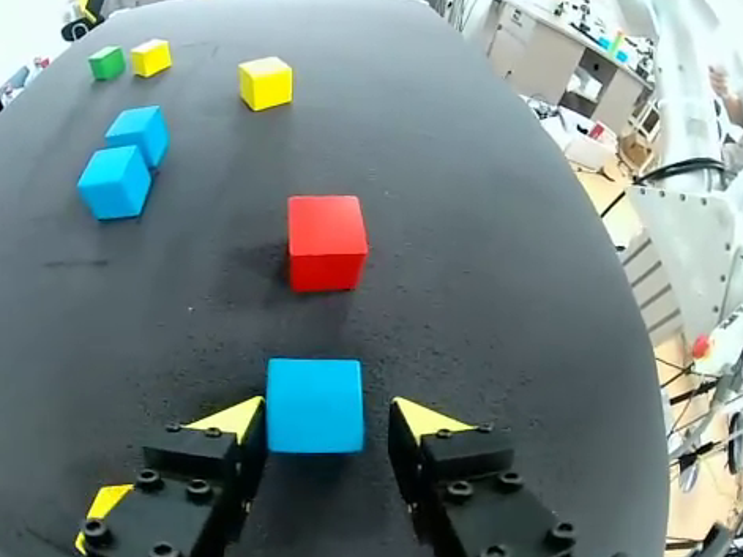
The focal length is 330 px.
(1) To grasp the red cube at (328,242), what opening width is needed? Roughly is fine. Write numbers in words.
Solution: thirty millimetres
(2) Compute the depth of the blue cube at (314,395) in camera coordinates. Roughly is fine. Write numbers in words.
Solution: ninety-seven millimetres
(3) What is the direct line distance between the blue cube at (314,395) and the red cube at (328,242)? Roughly is fine. Write numbers in words.
Solution: fifty-nine millimetres
(4) Depth of the red cube at (328,242) from the viewer? Roughly is fine. Write numbers in words.
Solution: one hundred twenty-eight millimetres
(5) Tell me the distance from the viewpoint to the yellow cube at (265,79). Roughly is fine. Write numbers in words.
Solution: two hundred one millimetres
